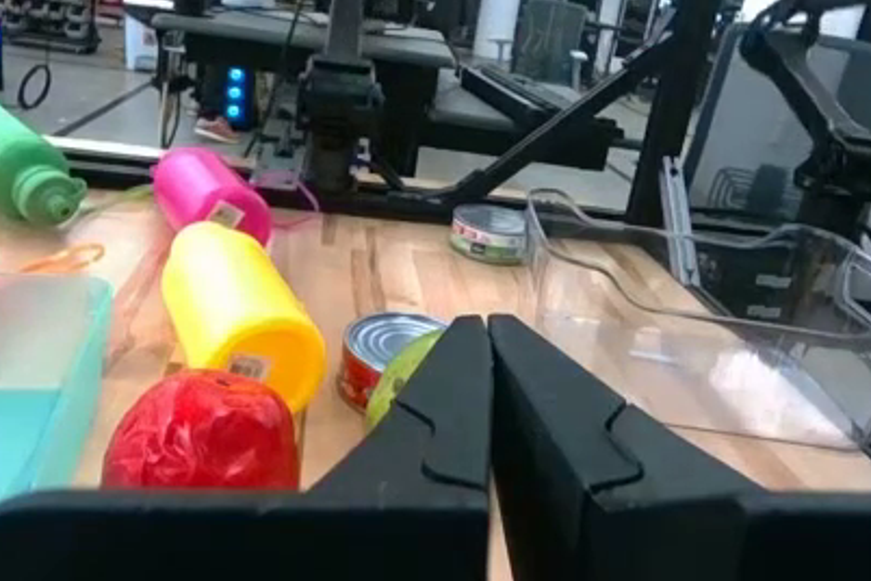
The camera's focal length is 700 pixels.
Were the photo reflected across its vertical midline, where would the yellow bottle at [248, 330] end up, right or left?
Right
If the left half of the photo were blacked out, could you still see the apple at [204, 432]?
No
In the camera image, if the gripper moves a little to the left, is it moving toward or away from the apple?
Toward
